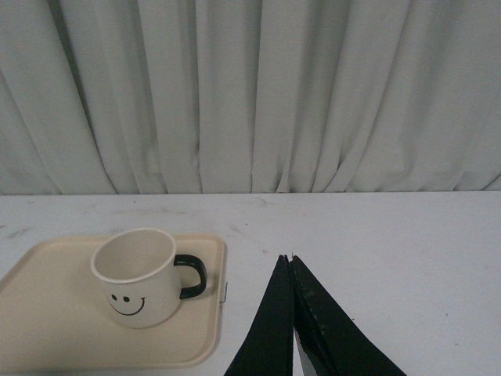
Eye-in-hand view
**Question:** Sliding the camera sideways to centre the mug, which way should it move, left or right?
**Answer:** Left

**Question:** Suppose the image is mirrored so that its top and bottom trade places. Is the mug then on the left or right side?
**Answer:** Left

